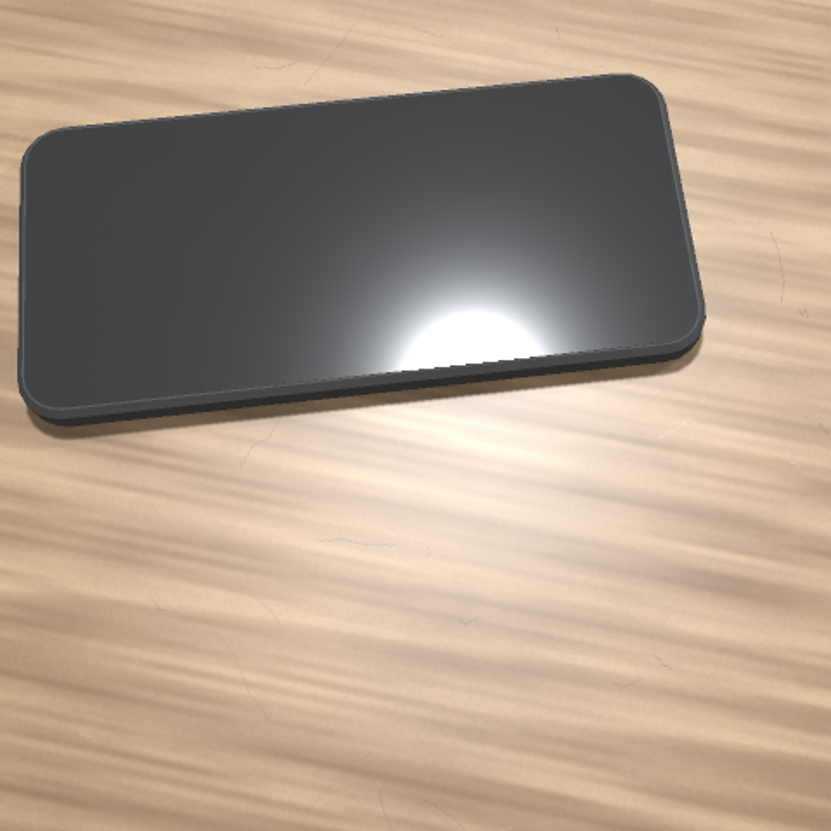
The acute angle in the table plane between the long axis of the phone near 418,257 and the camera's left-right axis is 6 deg.
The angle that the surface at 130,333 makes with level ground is 0 deg.
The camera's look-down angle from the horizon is 70 deg.
